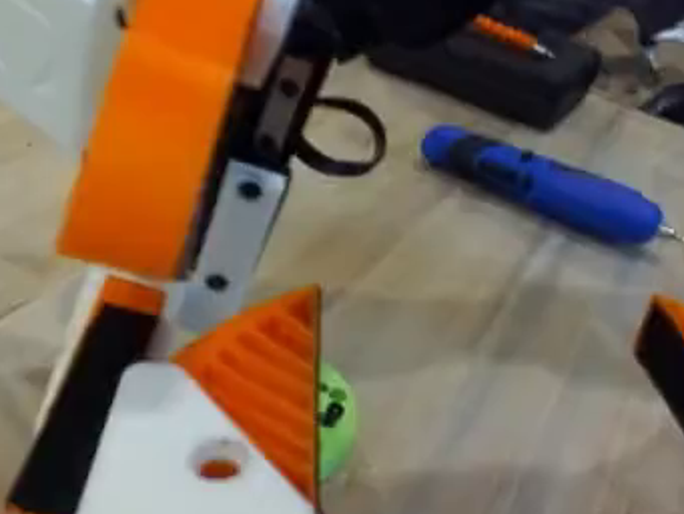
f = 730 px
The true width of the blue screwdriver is 5 centimeters.
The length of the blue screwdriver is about 23 centimeters.
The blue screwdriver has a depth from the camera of 60 centimeters.
